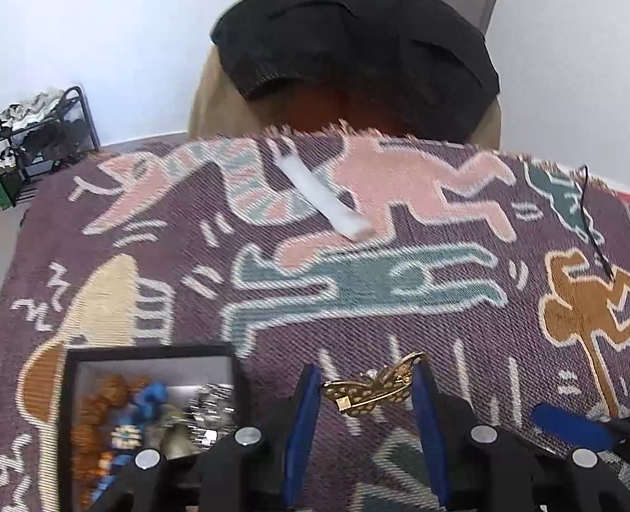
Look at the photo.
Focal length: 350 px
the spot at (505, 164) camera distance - 35.4 cm
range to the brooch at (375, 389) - 14.1 cm
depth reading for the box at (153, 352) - 16.2 cm
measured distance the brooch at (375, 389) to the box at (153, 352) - 11.4 cm
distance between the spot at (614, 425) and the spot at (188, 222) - 35.4 cm
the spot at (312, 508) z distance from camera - 15.8 cm
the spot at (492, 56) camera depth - 123.8 cm
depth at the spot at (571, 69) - 79.4 cm
